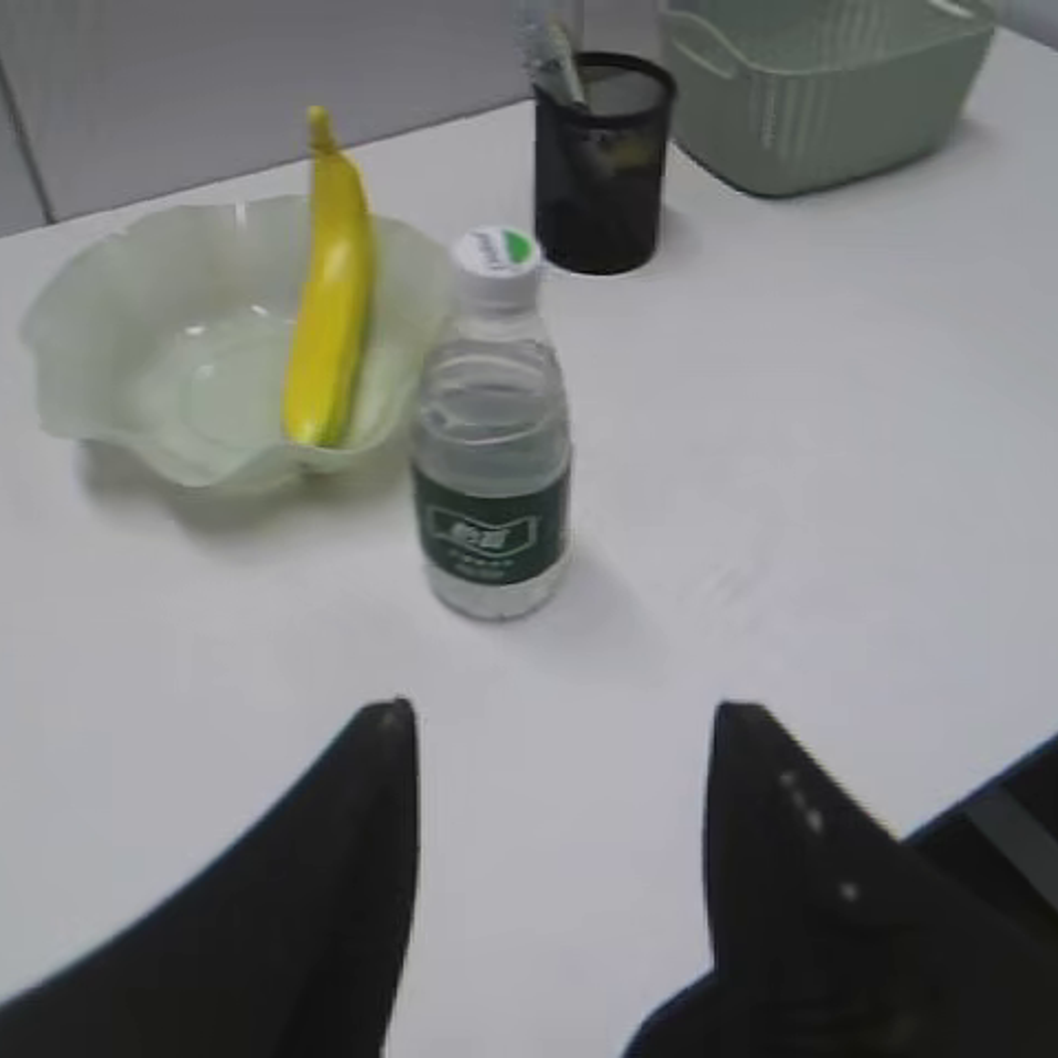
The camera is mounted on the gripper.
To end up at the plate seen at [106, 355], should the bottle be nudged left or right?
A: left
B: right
A
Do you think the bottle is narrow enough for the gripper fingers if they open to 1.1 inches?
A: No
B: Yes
A
